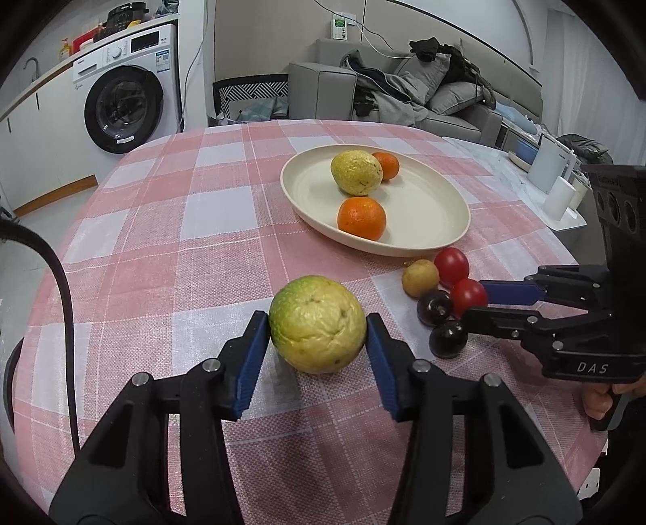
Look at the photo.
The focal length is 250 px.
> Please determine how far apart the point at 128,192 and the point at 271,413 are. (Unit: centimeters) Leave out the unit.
30.8
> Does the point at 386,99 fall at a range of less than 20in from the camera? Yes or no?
no
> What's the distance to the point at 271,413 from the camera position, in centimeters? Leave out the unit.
11.1
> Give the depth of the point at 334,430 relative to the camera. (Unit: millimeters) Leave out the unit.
107
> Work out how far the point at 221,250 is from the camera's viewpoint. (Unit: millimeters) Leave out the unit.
192
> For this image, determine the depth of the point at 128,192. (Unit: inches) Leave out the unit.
9.8
